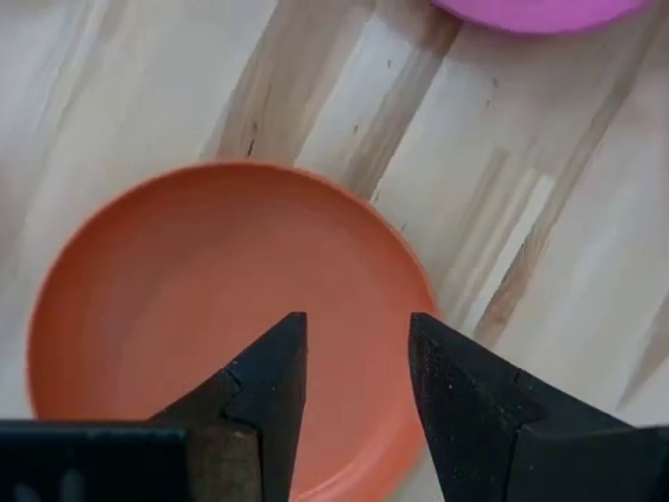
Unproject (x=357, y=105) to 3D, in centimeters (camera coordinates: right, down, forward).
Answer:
(1.2, -7.6, 23.6)

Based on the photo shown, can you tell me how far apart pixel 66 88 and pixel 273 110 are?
0.338 feet

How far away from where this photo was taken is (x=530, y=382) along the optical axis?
71mm

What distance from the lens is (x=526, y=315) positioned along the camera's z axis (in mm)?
260

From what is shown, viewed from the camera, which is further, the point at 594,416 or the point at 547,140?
the point at 547,140

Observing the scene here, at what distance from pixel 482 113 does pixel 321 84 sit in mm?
88

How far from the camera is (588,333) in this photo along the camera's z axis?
10.46 inches

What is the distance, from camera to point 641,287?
266mm

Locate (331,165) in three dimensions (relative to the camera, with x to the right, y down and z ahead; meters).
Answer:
(-0.002, -0.045, 0.238)

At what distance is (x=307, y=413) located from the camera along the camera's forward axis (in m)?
0.25

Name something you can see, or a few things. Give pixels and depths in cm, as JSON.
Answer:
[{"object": "orange-red plate", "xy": [223, 307], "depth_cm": 23.8}]

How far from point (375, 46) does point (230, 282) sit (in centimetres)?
14.3

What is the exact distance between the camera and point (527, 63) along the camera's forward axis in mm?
242

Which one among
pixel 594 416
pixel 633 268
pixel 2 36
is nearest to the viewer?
pixel 594 416

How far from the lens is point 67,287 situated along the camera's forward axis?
0.21 metres

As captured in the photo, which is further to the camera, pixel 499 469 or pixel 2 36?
pixel 2 36

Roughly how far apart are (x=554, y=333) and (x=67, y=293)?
260 millimetres

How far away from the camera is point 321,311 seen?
0.24 meters
